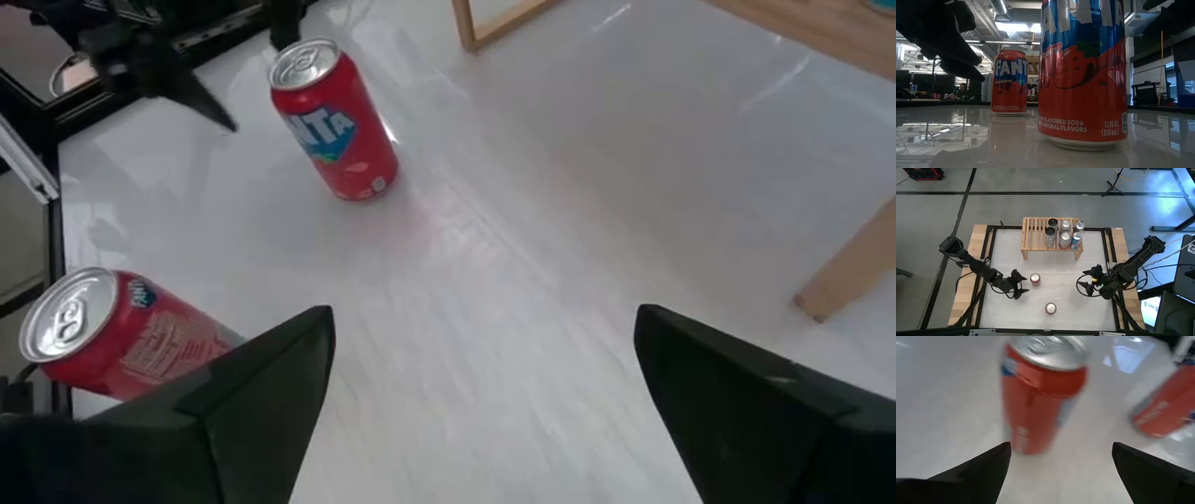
Query: Where is the shelf leg at (841,280) left-right relative to the gripper fingers, and how far?
A: 0.204 m to the right
B: 0.204 m to the left
Result: A
Query: What's the distance from my viewpoint to the shelf leg at (841,280)?
A: 0.662 m
B: 1.084 m
C: 0.404 m
D: 0.247 m
Result: D
